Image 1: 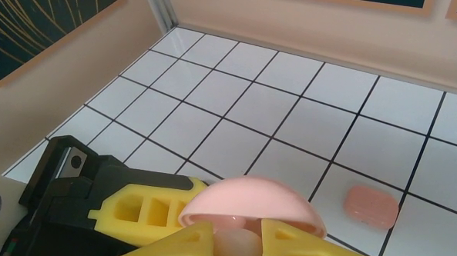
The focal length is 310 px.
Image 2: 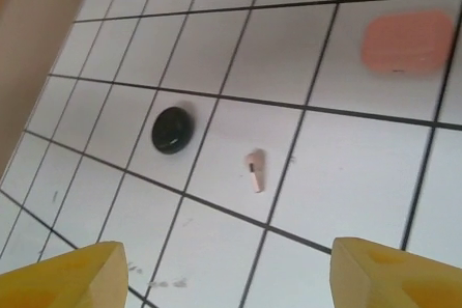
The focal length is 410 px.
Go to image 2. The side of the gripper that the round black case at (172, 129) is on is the left.
